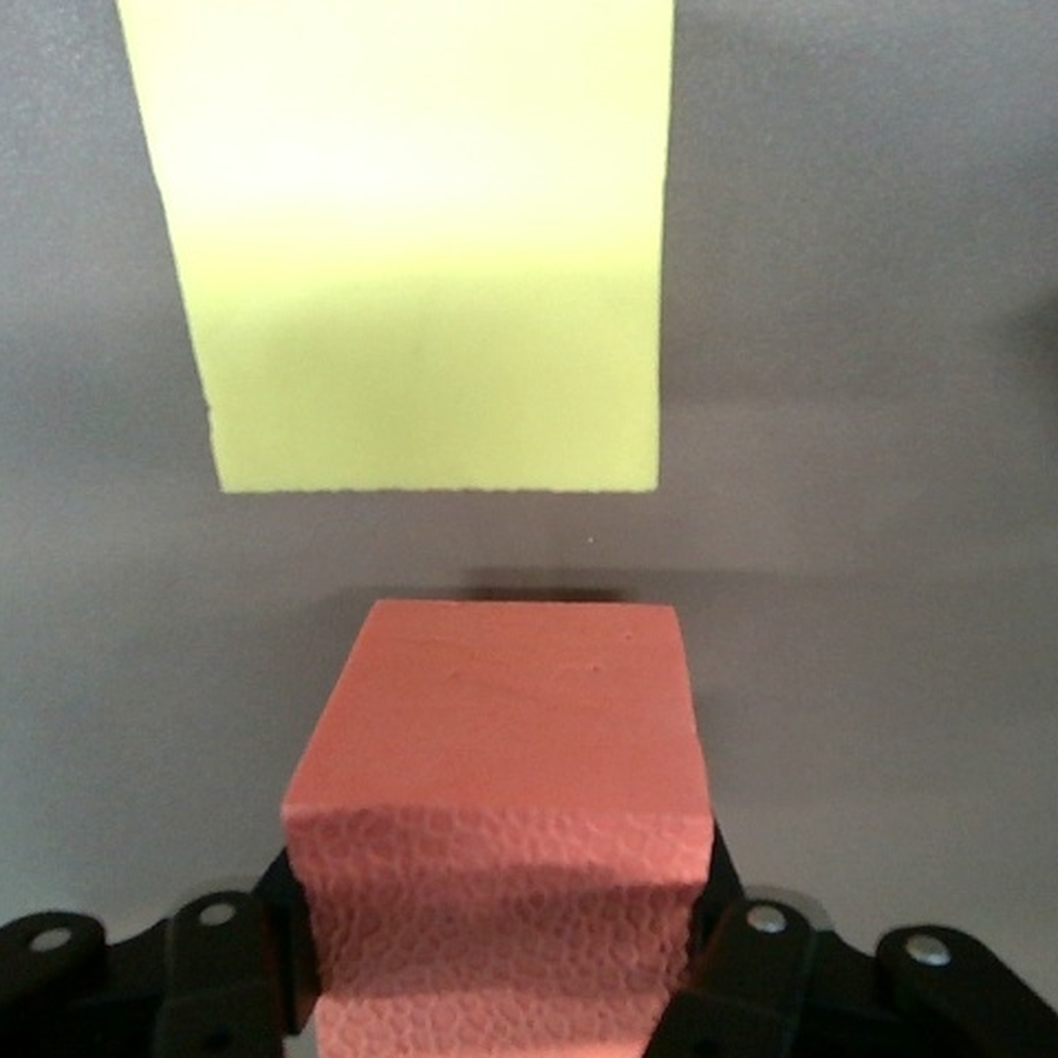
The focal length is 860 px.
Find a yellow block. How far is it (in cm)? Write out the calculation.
Position in the image: (422, 232)
Opposite edges: (173, 246), (660, 246)
Size in pixels = 660 − 173 = 487 px
True size ≈ 8.3 cm
Depth = focal length × true size / size in pixels = 860 × 8.3 / 487 = 14.7 cm
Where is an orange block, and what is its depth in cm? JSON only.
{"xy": [494, 816], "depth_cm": 11.4}
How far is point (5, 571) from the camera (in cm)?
18.7
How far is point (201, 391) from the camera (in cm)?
15.7
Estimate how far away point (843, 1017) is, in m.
0.10
